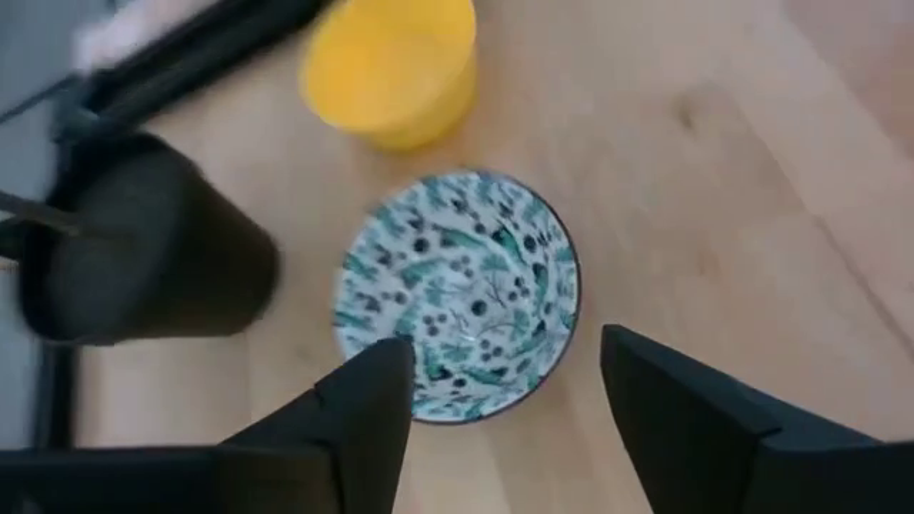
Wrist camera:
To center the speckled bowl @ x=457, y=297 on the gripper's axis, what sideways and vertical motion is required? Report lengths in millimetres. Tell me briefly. Shift 12 millimetres left and 52 millimetres down.
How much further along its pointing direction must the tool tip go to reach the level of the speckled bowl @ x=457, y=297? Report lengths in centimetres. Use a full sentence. The forward distance from the fingertips along the gripper's axis to the speckled bowl @ x=457, y=297 is 14.0 centimetres.
